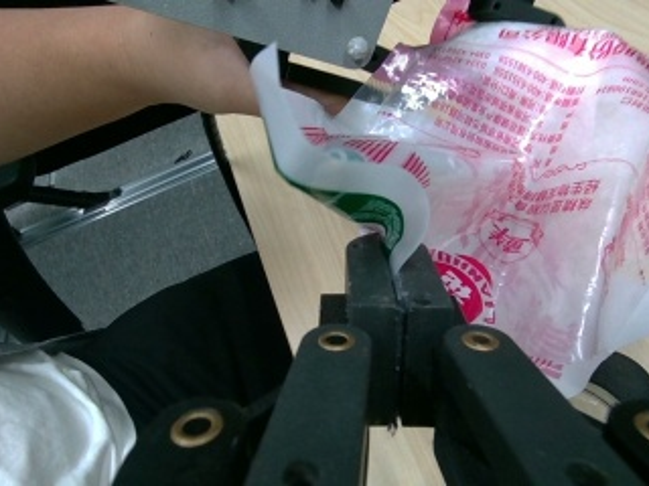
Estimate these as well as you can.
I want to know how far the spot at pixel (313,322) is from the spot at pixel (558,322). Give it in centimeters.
About 18.3cm, straight-line.

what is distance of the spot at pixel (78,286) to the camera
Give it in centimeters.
123.9cm, roughly.

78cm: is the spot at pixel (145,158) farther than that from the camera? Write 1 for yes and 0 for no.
1

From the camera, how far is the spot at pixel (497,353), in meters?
About 0.069m from the camera.

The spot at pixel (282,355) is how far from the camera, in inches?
It's 15.6in away.

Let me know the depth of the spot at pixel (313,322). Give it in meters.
Depth: 0.295m.

